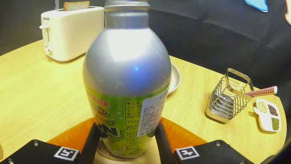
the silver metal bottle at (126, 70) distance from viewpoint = 6.8 centimeters
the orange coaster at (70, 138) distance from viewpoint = 9.0 centimeters
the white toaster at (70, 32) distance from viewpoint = 31.0 centimeters
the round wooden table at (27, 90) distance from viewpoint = 21.8 centimeters
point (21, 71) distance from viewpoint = 26.4 centimeters
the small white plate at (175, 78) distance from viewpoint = 32.6 centimeters
